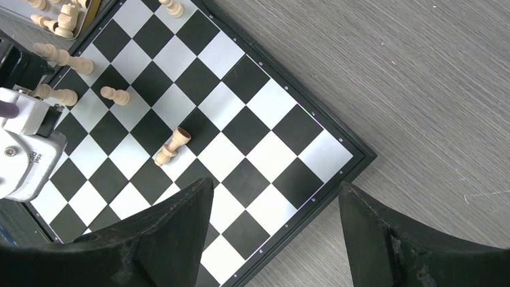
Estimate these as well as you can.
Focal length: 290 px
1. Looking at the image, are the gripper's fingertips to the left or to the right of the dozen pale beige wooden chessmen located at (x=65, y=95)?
right
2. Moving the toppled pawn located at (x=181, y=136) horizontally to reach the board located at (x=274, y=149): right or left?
right
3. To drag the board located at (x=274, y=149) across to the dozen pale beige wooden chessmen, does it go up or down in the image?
up
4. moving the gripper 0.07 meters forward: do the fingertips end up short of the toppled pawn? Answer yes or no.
yes
